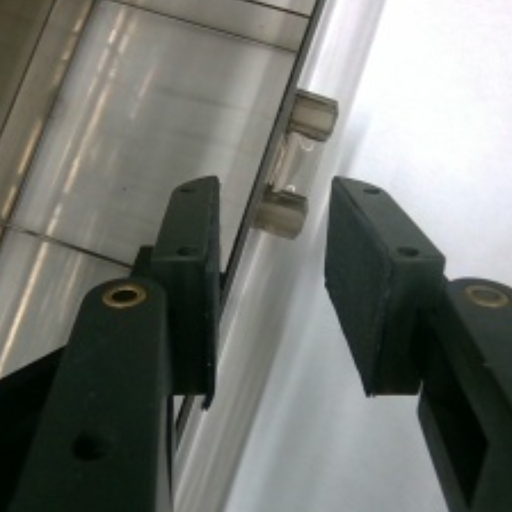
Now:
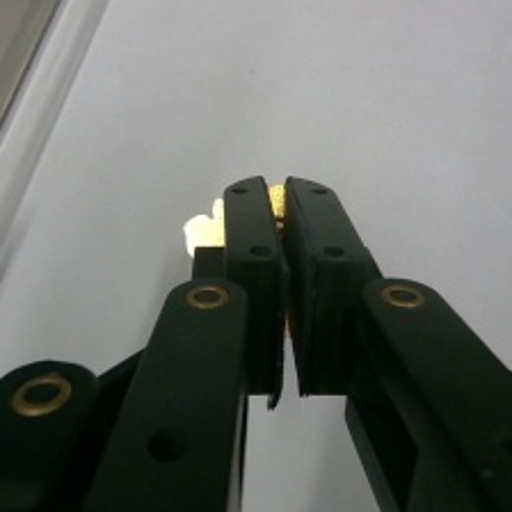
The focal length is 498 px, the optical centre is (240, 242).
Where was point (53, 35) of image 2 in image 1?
out of view
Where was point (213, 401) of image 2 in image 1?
on the gripper
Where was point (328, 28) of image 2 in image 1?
out of view
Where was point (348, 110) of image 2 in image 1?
out of view
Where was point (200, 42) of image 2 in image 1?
out of view
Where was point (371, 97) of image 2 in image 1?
out of view
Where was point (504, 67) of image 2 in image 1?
out of view
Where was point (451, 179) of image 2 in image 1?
out of view
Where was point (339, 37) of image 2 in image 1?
out of view
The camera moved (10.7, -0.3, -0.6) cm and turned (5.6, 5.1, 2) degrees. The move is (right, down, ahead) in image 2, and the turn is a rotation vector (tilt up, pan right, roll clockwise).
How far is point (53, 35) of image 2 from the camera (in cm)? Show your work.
Match in image 1: out of view, so can't triangulate
Depth: about 16.0 cm
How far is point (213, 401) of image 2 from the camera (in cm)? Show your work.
Match in image 1: it moves with the camera, so can't triangulate
Depth: about 5.6 cm
